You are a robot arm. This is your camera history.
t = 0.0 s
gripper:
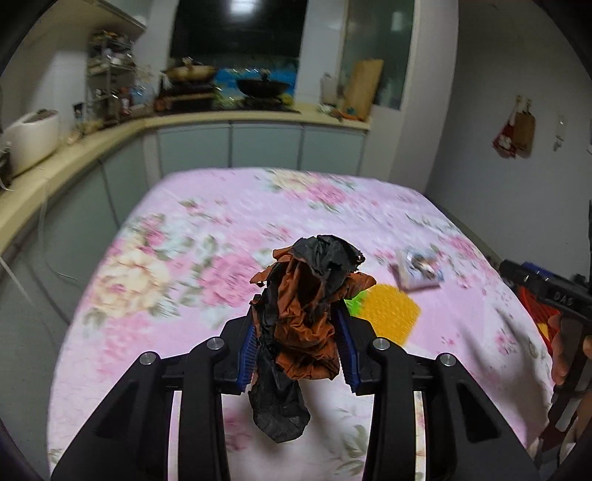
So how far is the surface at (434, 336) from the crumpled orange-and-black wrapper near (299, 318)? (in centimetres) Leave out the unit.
20.8
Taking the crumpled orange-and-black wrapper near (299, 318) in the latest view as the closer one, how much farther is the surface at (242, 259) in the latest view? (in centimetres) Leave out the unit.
18.3
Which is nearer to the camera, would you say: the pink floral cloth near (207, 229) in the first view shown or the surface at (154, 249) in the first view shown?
surface at (154, 249) in the first view shown
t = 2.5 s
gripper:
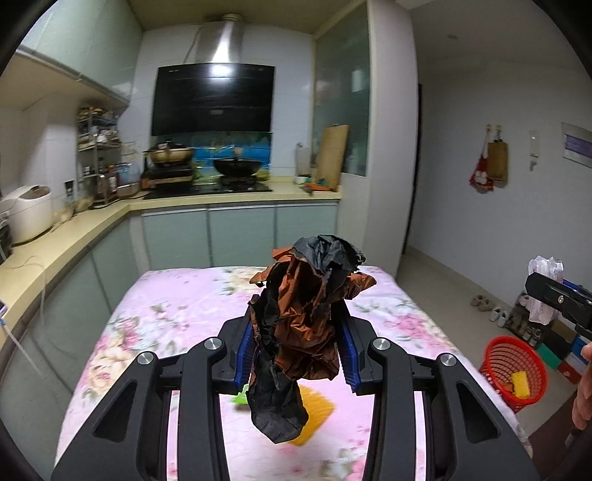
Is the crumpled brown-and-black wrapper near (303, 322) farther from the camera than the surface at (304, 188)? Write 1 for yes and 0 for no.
0
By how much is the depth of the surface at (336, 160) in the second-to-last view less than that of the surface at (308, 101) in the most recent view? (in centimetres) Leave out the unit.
32.8
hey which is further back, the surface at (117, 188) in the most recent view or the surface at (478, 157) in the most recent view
surface at (478, 157) in the most recent view
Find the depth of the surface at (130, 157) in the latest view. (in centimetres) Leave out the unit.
123.0
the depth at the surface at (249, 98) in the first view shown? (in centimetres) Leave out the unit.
111.5
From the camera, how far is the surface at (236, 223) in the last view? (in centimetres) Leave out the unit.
116.7
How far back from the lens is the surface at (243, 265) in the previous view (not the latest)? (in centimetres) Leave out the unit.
26.4
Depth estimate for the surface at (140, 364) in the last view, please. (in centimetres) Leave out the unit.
5.5
